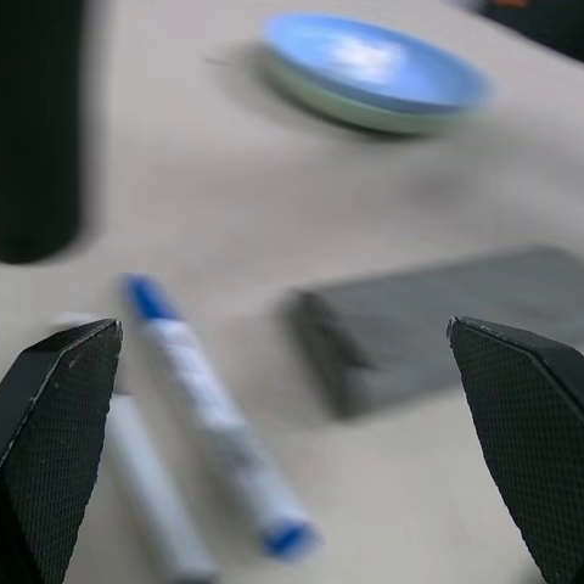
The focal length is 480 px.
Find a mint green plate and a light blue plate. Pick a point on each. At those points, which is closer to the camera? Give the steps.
Mint green plate: at (342, 113), depth ≈ 34.7 cm
Light blue plate: at (380, 74), depth ≈ 41.2 cm
Comparison: 34.7 < 41.2
Closer: mint green plate
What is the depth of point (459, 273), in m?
0.21
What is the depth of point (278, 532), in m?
0.14
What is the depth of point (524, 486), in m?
0.07
